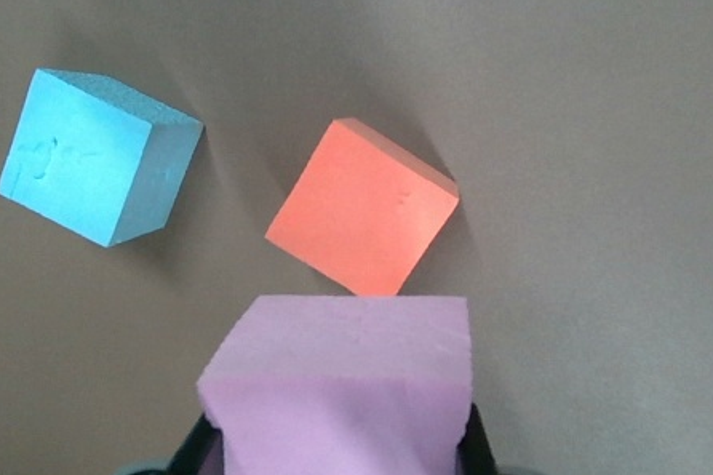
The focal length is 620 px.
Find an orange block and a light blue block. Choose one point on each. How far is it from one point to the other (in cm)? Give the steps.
Orange block: pixel (362, 207), depth ≈ 26.1 cm
Light blue block: pixel (98, 154), depth ≈ 27.3 cm
Difference across the image ≈ 12.0 cm
Depth difference = 27.3 - 26.1 = 1.2 cm
Total distance = √(difference across the image² + depth difference²) = √(12.0² + 1.2²) = 12.1 cm
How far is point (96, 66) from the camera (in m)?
0.327
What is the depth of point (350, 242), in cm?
26.4
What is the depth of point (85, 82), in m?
0.288
